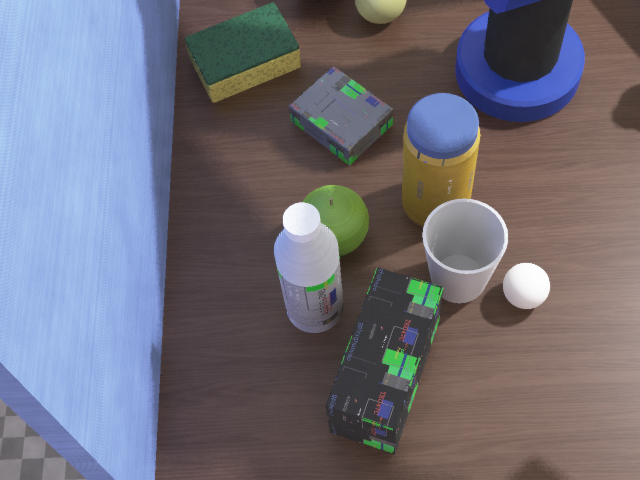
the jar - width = 6 centimetres
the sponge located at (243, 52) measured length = 11 centimetres
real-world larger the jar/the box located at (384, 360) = the box
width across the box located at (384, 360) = 7 centimetres
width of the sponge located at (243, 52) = 8 centimetres
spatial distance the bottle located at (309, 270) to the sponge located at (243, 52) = 32 centimetres
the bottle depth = 82 centimetres
